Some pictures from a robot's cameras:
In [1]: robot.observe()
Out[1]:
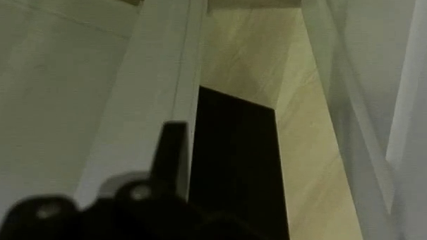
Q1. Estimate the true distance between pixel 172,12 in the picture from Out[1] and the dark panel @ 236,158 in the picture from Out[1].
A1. The distance is about 39 cm.

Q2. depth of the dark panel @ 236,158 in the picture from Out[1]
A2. The camera is 129 cm from the dark panel @ 236,158 in the picture from Out[1].

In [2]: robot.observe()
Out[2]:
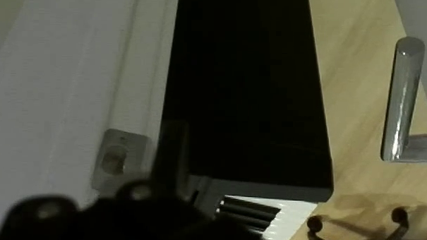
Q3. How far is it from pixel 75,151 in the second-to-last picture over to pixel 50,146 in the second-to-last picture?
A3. It comes to 4 cm.

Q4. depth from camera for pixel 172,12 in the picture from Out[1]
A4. I'd say 119 cm.

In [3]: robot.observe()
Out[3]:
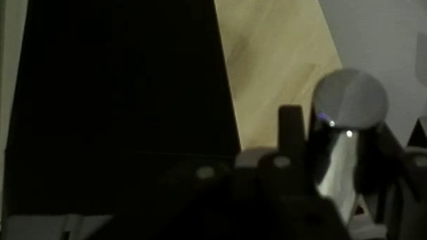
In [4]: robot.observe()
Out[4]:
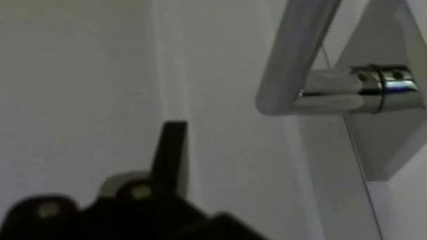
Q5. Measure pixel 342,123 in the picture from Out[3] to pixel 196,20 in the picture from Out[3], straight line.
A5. Around 64 cm, point to point.

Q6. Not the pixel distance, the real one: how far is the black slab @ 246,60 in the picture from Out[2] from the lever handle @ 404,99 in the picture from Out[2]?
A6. Estimated: 55 cm.

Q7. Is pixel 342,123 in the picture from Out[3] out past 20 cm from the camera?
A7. no

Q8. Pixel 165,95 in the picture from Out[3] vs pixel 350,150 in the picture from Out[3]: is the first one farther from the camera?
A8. yes

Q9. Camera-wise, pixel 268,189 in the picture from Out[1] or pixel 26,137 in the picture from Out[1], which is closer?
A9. Pixel 26,137 in the picture from Out[1], it seems.

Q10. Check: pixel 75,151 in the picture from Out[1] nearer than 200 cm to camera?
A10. yes

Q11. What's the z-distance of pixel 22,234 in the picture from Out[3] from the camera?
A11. Around 53 cm.

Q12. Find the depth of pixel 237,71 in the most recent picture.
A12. 32 cm from the camera.

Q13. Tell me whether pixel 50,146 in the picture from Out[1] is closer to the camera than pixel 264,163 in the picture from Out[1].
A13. yes

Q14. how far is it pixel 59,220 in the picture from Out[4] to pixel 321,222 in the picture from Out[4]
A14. About 22 cm.

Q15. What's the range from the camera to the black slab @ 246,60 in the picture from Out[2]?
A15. The black slab @ 246,60 in the picture from Out[2] sits about 90 cm away.

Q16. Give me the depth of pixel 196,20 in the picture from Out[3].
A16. It's about 76 cm away.

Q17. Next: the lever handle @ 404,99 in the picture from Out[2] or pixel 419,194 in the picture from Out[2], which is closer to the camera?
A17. It's the lever handle @ 404,99 in the picture from Out[2].

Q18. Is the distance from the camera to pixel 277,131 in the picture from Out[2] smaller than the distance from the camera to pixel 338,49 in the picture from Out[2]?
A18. yes

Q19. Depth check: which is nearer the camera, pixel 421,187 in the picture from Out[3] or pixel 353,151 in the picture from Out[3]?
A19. pixel 421,187 in the picture from Out[3]

